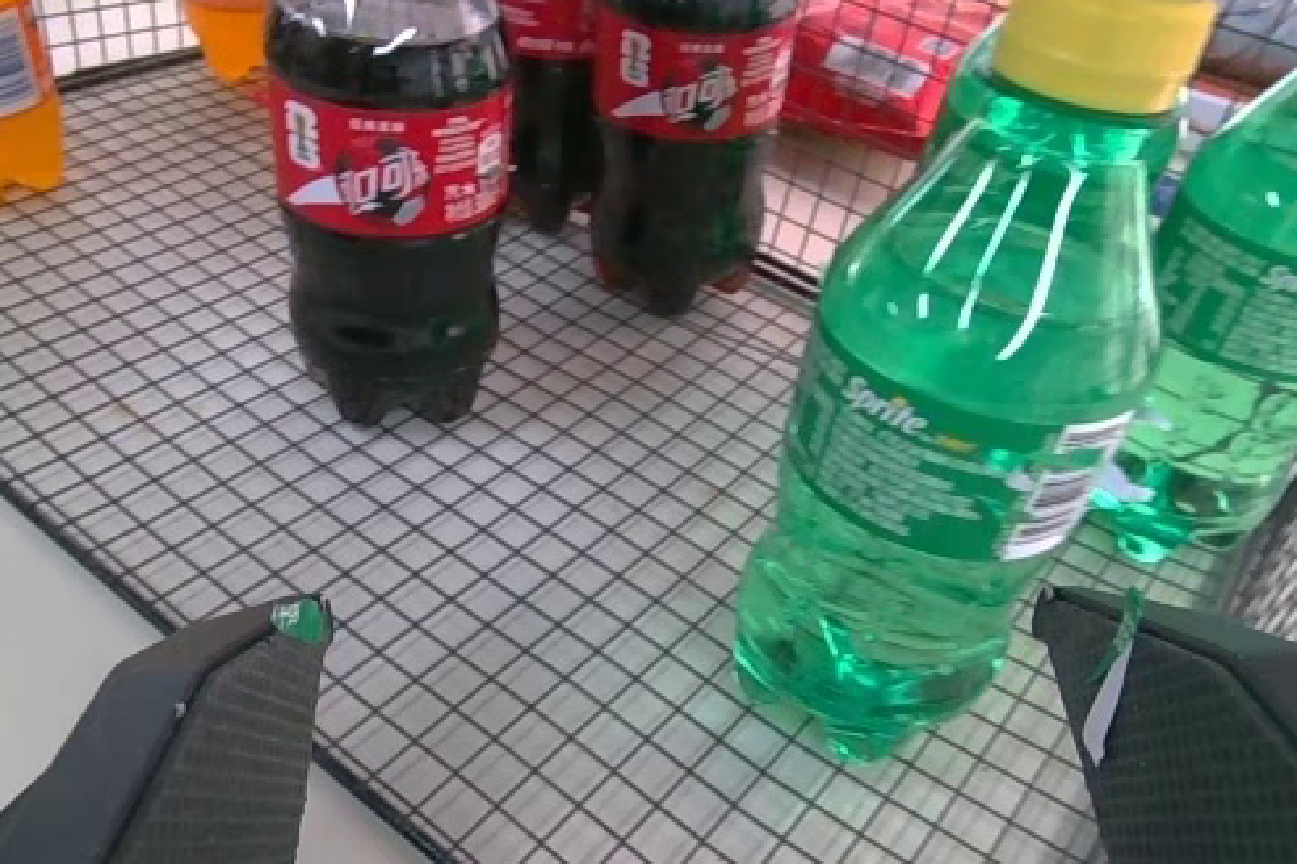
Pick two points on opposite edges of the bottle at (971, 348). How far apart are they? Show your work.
True size: about 5.8 cm
Endpoints: (828, 274), (1127, 428)
Size in pixels = sqrt((1127 - 828)^2 + (428 - 274)^2) = 336 px
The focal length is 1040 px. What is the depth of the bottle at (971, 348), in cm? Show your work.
Depth = focal length * true size / size in pixels = 1040 * 5.8 / 336 = 18.0 cm
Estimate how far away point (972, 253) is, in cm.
16.8
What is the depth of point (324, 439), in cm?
31.5
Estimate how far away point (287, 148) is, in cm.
25.8
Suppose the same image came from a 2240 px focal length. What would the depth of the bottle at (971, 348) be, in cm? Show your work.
Depth = focal length * true size / size in pixels = 2240 * 5.8 / 336 = 38.7 cm
